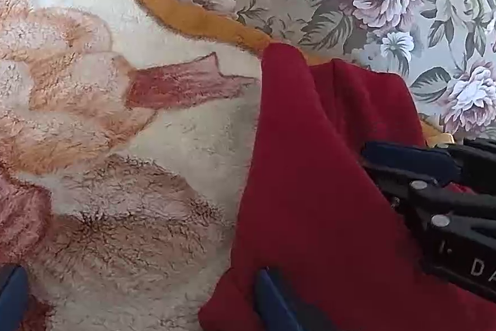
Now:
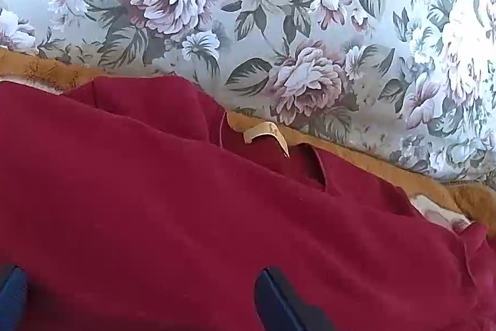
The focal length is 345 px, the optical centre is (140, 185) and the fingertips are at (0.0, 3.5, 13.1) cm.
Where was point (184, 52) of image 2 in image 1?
[382, 48]
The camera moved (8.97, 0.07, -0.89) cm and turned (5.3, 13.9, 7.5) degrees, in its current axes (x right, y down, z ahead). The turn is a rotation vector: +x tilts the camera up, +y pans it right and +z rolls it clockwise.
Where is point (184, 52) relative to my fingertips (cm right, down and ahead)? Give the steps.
Match in image 1: (382, 48)
Lens distortion: too large to triangulate
Depth by eye ≈ 27.6 cm
Right of the camera ≈ 3.7 cm
Down from the camera ≈ -11.3 cm
Offset = (right, down, depth) - fingertips = (3.7, -11.3, 27.6) - (0.0, 3.5, 13.1) = (3.7, -14.8, 14.5) cm
Between the fingers? no
